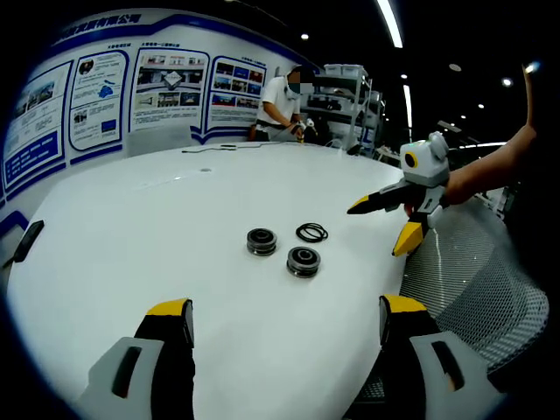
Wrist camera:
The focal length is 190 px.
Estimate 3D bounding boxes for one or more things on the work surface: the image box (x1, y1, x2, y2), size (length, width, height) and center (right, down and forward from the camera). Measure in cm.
metal bearing pulley: [287, 247, 320, 278]; [3.9, 3.4, 2.0]; [2.8, 6.7, 22.5] cm

